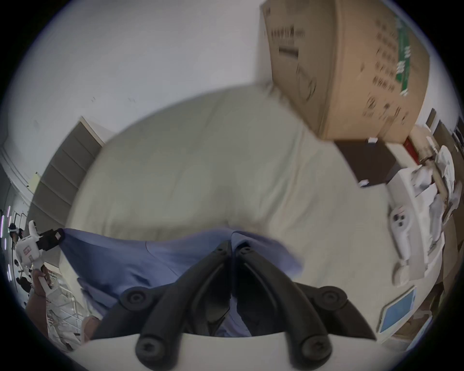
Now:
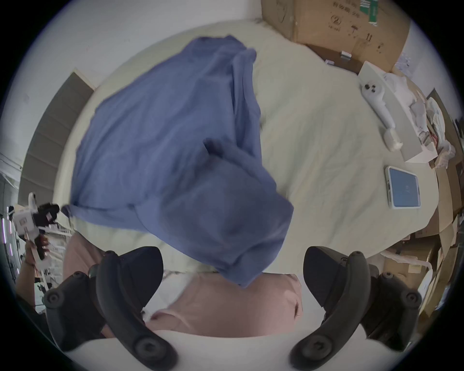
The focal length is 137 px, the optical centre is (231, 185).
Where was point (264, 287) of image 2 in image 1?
out of view
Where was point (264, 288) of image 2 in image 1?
out of view
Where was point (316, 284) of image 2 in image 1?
on the gripper
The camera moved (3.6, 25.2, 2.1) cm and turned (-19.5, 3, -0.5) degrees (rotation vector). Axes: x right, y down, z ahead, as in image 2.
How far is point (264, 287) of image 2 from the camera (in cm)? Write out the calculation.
Same point in image 1: out of view, so can't triangulate
Depth by eye: about 14.5 cm
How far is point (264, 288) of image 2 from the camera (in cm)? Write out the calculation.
Same point in image 1: out of view, so can't triangulate
Depth by eye: about 14.4 cm
